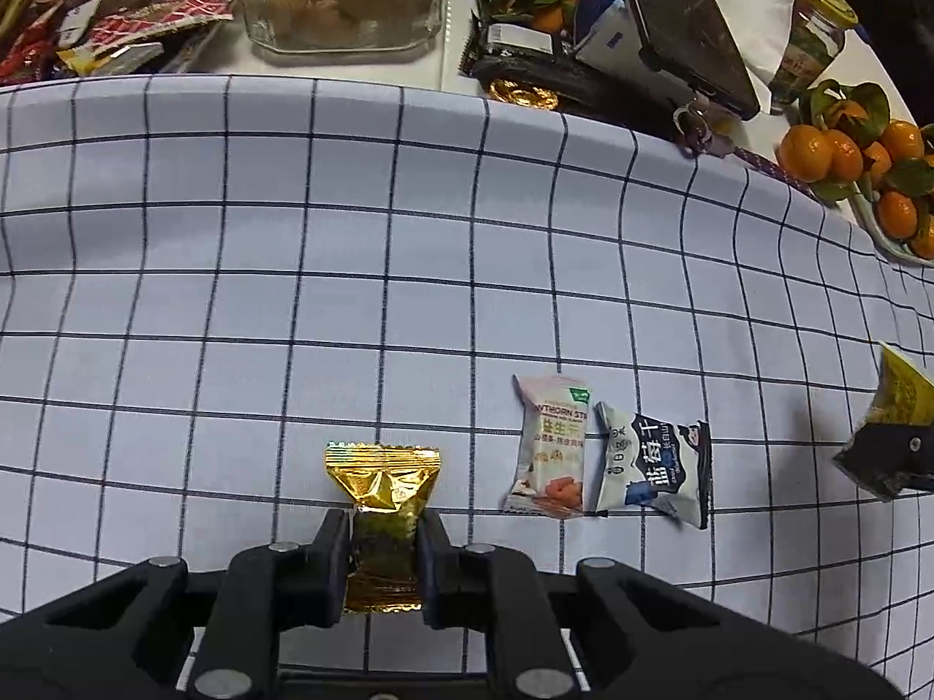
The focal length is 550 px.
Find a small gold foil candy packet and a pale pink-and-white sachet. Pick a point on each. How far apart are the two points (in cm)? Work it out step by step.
Small gold foil candy packet: pixel (381, 482), depth: about 15.7 cm
Pale pink-and-white sachet: pixel (549, 446), depth: about 22.1 cm
Difference in the image plane: about 6.9 cm
Depth difference = 22.1 - 15.7 = 6.4 cm
Total distance = sqrt(difference in the image plane^2 + depth difference^2) = sqrt(6.9^2 + 6.4^2) = 9.4 cm
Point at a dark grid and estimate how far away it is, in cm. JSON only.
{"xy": [161, 284], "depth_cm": 25.0}
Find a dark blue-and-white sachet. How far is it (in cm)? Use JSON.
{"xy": [651, 468], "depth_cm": 20.9}
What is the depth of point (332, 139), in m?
0.239
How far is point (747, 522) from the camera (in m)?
0.228
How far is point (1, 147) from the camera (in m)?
0.213
